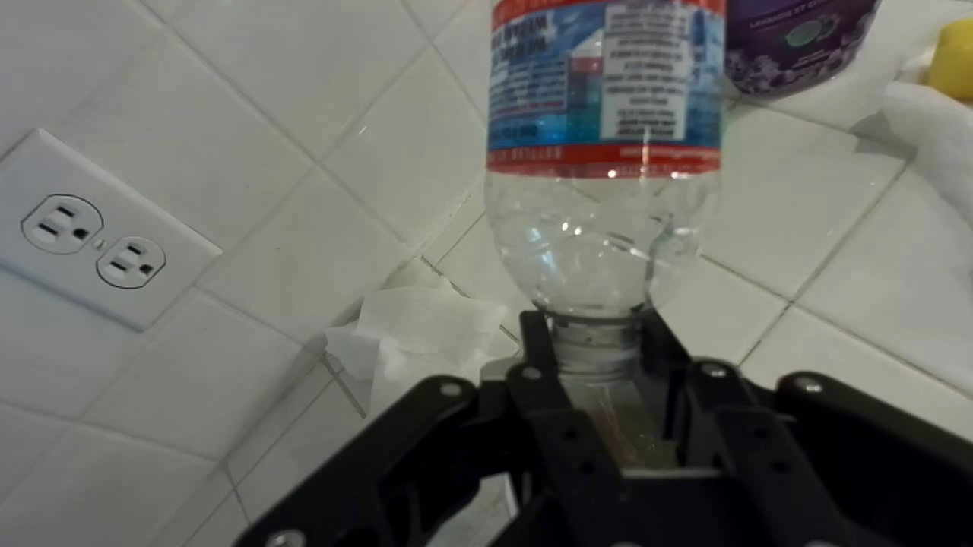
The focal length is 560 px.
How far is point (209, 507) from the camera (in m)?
0.406
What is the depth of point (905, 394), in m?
0.251
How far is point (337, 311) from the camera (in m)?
0.417
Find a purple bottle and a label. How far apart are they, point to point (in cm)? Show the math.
Purple bottle: pixel (795, 40), depth ≈ 32.4 cm
Label: pixel (606, 71), depth ≈ 12.7 cm
Difference in the image plane ≈ 17.6 cm
Depth difference = 32.4 − 12.7 = 19.7 cm
Straight-line distance = √(difference in the image plane² + depth difference²) = √(17.6² + 19.7²) = 26.4 cm
